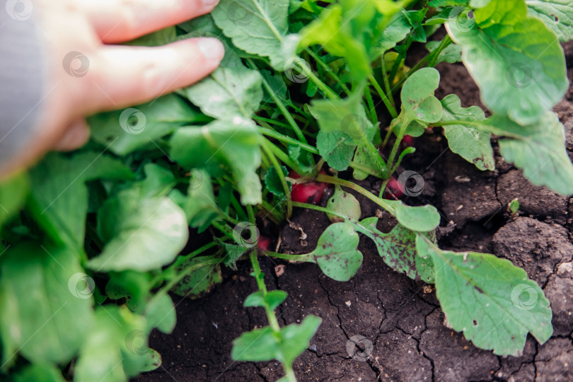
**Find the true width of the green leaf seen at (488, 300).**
4.7 cm

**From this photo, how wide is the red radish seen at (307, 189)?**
2.3 cm

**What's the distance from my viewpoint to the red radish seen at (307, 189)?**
35.2 cm

